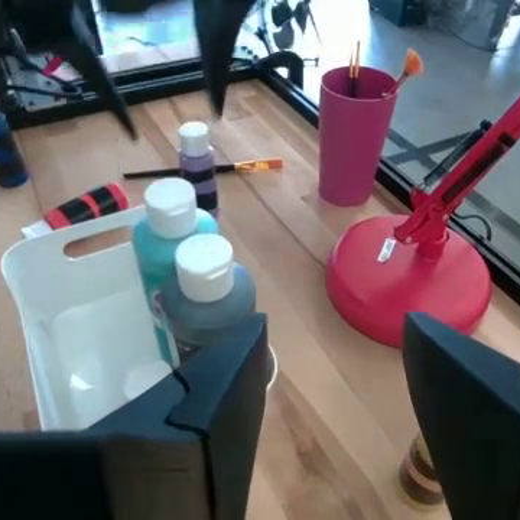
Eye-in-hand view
> Operator question: is the darker blue bottle at (x=210, y=295) on the right of the gripper?
A. No
B. Yes
A
> Figure out the three-component gripper-frame offset to the pink cup at (x=350, y=137).
A. right: 1 inch, up: 0 inches, forward: 15 inches
B. left: 1 inch, up: 0 inches, forward: 15 inches
A
> Along the approach axis, how far is the darker blue bottle at (x=210, y=295) ahead of the jaws?
A. 2 inches
B. 4 inches
B
